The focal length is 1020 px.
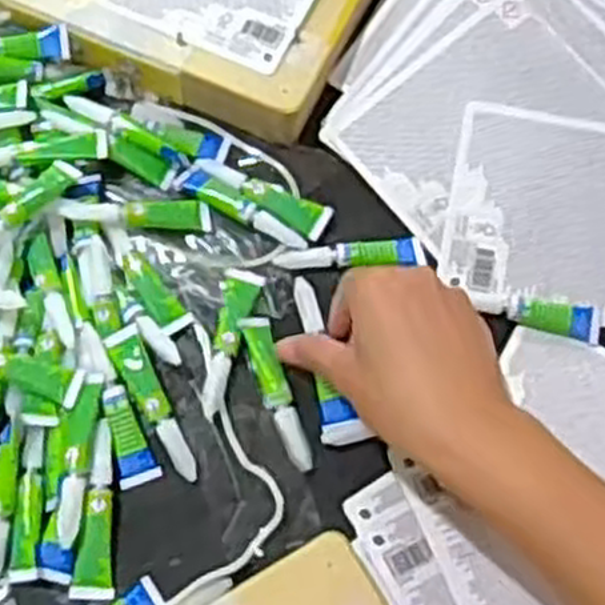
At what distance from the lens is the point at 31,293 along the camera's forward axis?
0.530 meters

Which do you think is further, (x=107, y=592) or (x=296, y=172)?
(x=296, y=172)

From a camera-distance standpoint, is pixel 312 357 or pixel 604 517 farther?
pixel 312 357

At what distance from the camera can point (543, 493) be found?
1.387ft

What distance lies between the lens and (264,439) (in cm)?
52.6

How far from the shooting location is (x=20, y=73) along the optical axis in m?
0.585

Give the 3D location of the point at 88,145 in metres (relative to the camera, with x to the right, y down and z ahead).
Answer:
(-0.120, -0.088, 0.562)

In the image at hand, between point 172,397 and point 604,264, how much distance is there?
0.803ft

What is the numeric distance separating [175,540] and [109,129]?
0.225 meters

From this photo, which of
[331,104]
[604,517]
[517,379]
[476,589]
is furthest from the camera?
[331,104]

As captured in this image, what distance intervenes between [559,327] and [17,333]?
0.934ft

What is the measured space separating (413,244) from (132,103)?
0.601 ft

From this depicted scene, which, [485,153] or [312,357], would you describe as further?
[485,153]

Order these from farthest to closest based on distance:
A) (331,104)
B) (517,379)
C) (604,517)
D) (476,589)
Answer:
1. (331,104)
2. (517,379)
3. (476,589)
4. (604,517)

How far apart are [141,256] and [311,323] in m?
0.098

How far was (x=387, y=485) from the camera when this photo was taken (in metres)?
0.514

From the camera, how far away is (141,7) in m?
0.578

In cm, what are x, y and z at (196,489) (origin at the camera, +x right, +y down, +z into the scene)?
(-5.3, 9.3, 51.6)

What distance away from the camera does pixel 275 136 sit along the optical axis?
0.579 m

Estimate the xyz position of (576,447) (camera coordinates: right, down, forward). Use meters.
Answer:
(0.137, 0.072, 0.530)

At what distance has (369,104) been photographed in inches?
23.21

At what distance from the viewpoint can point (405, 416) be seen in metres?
0.448

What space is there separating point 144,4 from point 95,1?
2.9 centimetres
